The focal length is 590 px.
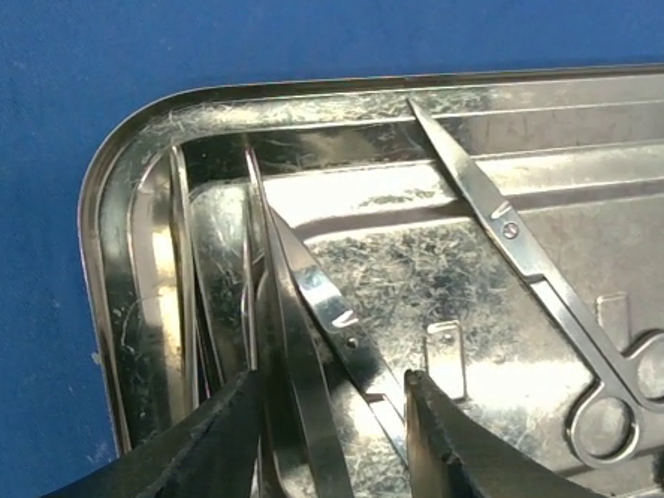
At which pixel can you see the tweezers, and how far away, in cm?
[319,413], 16.2 cm

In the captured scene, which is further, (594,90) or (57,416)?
(594,90)

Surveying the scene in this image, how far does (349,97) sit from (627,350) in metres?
0.121

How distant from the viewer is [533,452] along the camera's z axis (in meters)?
0.178

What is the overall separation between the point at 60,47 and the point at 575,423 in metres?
0.181

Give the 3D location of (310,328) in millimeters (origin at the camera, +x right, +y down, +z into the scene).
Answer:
(-6, 22, 161)

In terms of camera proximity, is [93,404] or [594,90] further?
[594,90]

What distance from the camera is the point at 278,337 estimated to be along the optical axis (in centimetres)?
15.9

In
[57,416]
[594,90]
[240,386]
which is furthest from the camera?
[594,90]

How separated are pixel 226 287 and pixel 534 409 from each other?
102mm

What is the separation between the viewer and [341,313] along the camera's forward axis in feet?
0.531

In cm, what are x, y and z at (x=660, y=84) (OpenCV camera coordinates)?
(10.3, -5.2, 17.9)

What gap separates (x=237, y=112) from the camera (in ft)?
0.500

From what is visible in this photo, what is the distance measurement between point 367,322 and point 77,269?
7.7 centimetres

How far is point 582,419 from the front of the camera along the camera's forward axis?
7.13 inches

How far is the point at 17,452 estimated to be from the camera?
14.9 centimetres

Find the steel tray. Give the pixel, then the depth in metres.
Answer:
[476, 81], 0.165 metres

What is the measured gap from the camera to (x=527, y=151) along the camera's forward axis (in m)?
0.173

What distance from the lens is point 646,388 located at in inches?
7.37
